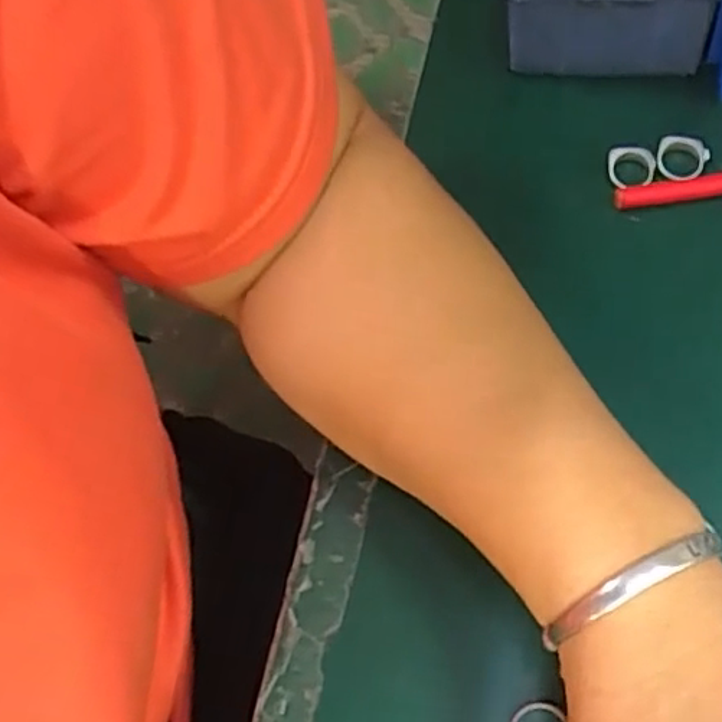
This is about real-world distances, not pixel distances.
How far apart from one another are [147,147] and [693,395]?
205mm

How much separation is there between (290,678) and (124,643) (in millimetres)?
56

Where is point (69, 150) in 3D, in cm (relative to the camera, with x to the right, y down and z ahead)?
(-6.2, -4.7, 19.4)

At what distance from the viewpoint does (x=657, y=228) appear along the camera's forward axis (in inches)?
12.53

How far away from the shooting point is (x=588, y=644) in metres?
0.193

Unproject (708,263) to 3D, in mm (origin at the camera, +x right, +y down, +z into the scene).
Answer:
(143, -40, 307)

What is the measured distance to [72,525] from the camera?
8.44 inches

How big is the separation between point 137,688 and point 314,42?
190 mm

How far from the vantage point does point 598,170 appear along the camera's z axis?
0.335 m

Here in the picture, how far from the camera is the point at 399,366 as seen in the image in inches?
9.26

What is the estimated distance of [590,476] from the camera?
0.209 metres

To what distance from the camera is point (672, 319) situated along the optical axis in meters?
0.302

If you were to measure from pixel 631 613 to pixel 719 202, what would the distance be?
20.3 centimetres

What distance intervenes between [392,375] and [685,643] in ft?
0.351

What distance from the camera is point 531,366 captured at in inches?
9.11

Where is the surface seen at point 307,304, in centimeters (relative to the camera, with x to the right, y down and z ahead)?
(-1.4, -1.7, 25.0)

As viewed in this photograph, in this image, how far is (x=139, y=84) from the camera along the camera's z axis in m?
0.191
